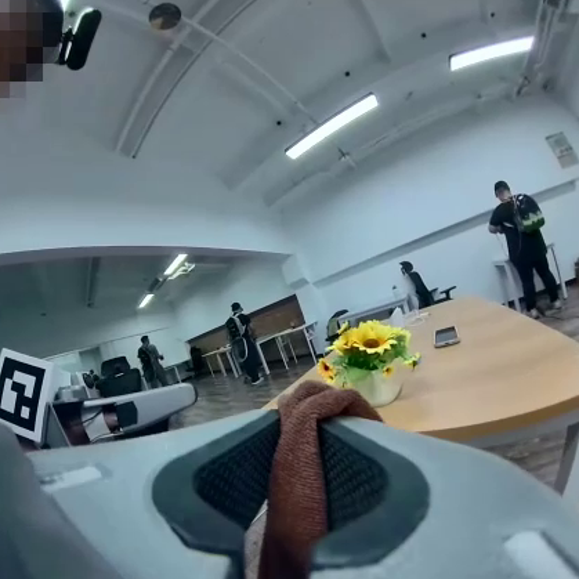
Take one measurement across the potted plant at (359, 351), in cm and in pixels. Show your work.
True size ~ 13.3 cm
Endpoints: (338, 338), (395, 374)
Size in the image = sqrt((395 - 338)**2 + (374 - 338)**2) = 67 px
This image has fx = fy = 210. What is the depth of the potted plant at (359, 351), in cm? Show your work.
Distance = focal length * true size / size in the image = 210 * 13.3 / 67 = 41.7 cm
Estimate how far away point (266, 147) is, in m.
2.555
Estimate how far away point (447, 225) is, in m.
2.609
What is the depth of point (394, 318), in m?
1.000
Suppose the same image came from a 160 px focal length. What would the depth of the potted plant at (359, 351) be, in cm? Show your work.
Distance = focal length * true size / size in the image = 160 * 13.3 / 67 = 31.8 cm
